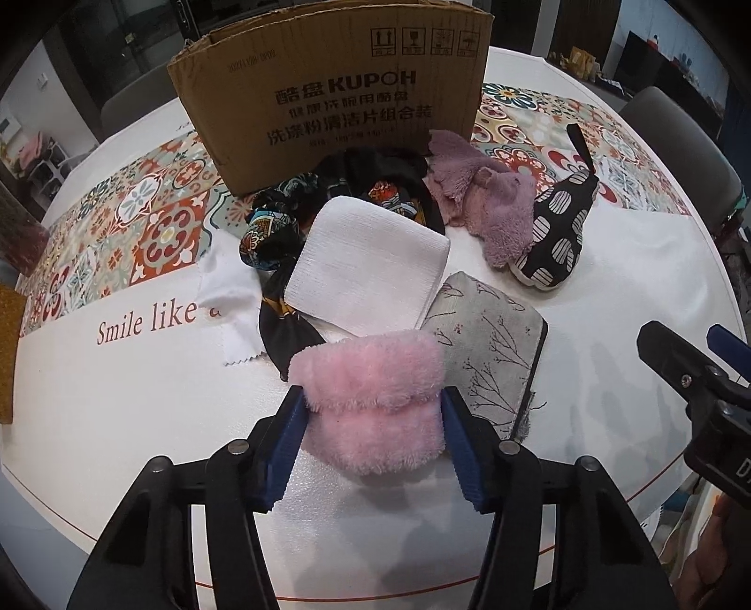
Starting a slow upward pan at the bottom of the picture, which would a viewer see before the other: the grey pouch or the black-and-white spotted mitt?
the grey pouch
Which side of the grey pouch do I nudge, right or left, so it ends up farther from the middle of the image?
left
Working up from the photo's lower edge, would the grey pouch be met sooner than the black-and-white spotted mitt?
yes
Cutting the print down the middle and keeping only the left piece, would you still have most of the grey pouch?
no
